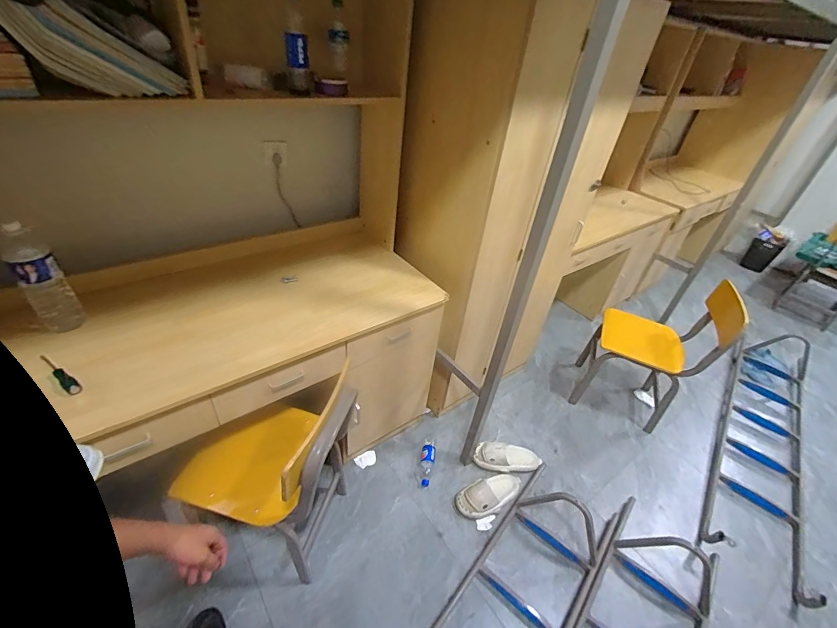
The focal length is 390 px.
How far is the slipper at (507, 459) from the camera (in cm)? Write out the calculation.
Opposite edges: (474, 453), (542, 463)
Physical size across the line of sight ≈ 29.4 cm
Apparent size = √((542 - 474)² + (463 - 453)²) = 69 px
Depth = focal length × physical size / apparent size = 390 × 29.4 / 69 = 166.2 cm
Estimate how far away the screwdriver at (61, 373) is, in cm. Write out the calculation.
Opposite edges: (41, 355), (79, 393)
Physical size across the line of sight ≈ 12.9 cm
Apparent size = √((79 - 41)² + (393 - 355)²) = 54 px
Depth = focal length × physical size / apparent size = 390 × 12.9 / 54 = 93.2 cm
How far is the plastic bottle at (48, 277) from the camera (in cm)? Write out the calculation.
Opposite edges: (8, 223), (70, 331)
Physical size across the line of sight ≈ 30.9 cm
Apparent size = √((70 - 8)² + (331 - 223)²) = 125 px
Depth = focal length × physical size / apparent size = 390 × 30.9 / 125 = 96.4 cm
